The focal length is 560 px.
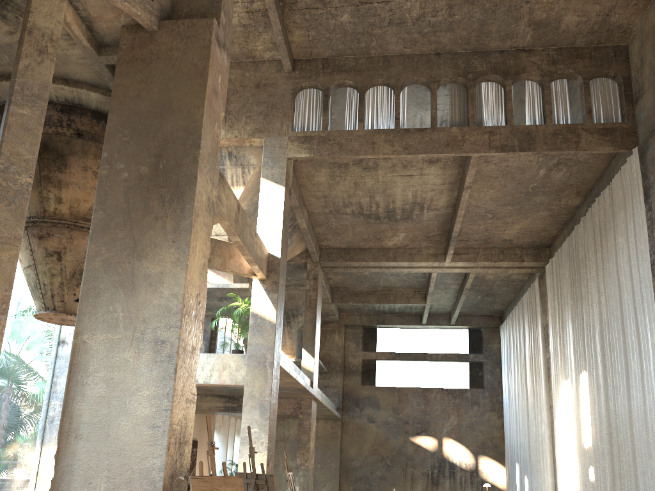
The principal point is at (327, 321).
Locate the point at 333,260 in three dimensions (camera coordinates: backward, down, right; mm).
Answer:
(-20534, -2228, 222)

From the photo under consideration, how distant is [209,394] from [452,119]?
12008mm

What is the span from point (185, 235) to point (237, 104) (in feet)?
31.5

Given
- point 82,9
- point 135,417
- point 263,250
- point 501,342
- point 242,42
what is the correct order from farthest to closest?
point 501,342 > point 242,42 > point 263,250 > point 82,9 > point 135,417

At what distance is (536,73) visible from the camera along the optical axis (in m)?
13.3

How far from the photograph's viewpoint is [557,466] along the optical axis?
17893mm

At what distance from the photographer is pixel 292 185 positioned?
49.8 ft

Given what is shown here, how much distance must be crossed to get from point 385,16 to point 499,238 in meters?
8.79

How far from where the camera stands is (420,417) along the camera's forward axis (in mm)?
28048

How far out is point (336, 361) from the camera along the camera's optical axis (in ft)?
94.8

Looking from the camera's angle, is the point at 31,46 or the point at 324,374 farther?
the point at 324,374

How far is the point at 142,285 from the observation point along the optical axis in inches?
219

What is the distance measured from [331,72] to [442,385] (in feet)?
148

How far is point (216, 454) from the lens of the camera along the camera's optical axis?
23335 millimetres

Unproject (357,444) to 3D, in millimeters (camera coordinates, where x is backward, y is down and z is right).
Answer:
(-28076, 6155, 1486)

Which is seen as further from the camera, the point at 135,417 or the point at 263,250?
the point at 263,250

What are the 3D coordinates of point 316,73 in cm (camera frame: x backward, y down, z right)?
(-1402, -619, -26)

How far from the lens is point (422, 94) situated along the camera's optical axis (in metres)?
18.6

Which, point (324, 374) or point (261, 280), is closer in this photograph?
point (261, 280)

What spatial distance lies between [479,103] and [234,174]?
6337 millimetres

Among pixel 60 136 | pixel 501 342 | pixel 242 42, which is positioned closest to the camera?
pixel 60 136

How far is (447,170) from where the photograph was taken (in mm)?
14897

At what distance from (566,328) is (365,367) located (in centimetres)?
1316
